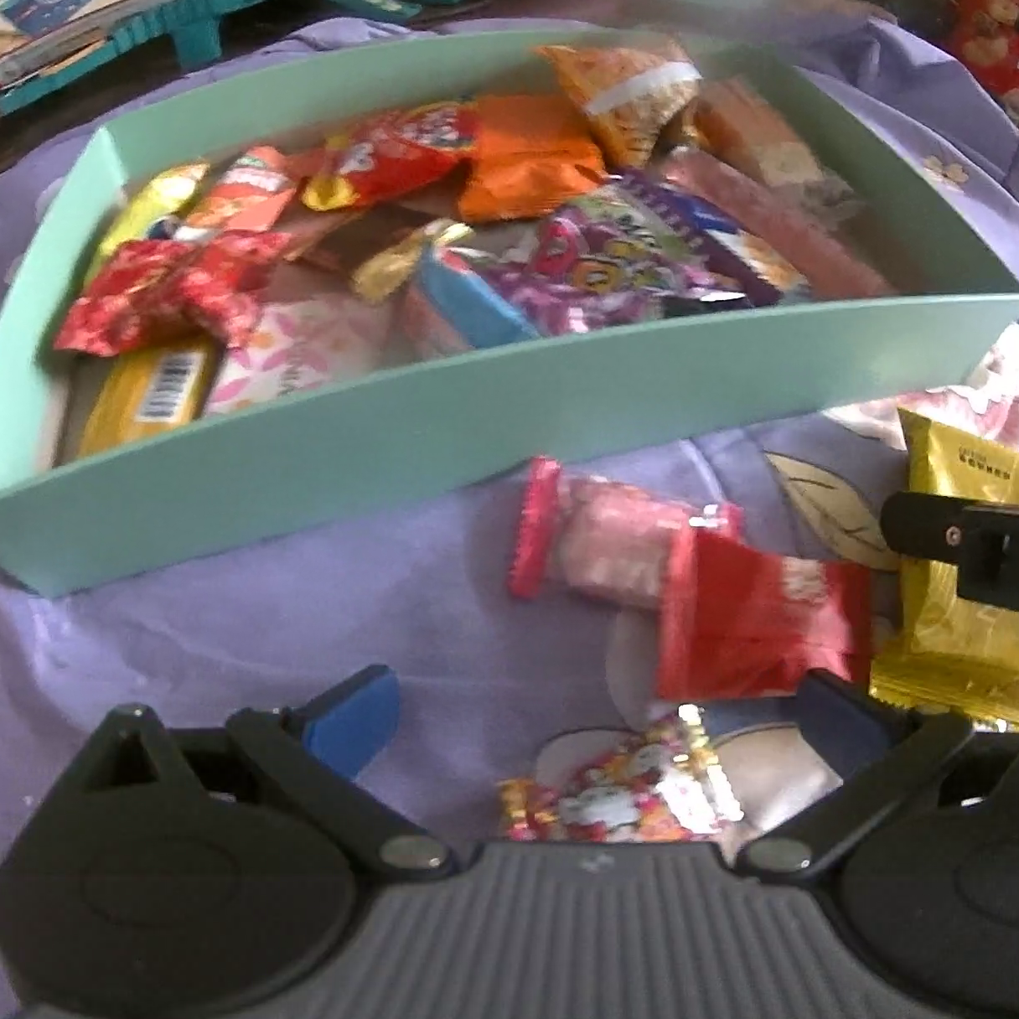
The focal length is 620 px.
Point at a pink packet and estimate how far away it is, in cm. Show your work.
Pixel: (595, 533)
Edge pixels: (615, 602), (637, 487)
Span in pixels = √((637 − 615)² + (602 − 487)²) = 117 px
True span ≈ 3.4 cm
Depth = focal length × true span / span in pixels = 620 × 3.4 / 117 = 18.0 cm
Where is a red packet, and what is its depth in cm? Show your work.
Pixel: (748, 620)
Edge pixels: (762, 696), (769, 553)
Span in pixels = √((769 − 762)² + (696 − 553)²) = 143 px
True span ≈ 3.9 cm
Depth = focal length × true span / span in pixels = 620 × 3.9 / 143 = 16.9 cm
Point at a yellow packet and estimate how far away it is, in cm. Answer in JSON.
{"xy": [976, 658], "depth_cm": 15.8}
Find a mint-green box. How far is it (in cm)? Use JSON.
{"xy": [413, 431], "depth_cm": 15.3}
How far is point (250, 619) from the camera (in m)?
0.159
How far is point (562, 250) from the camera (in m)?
0.208
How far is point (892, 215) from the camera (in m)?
0.250
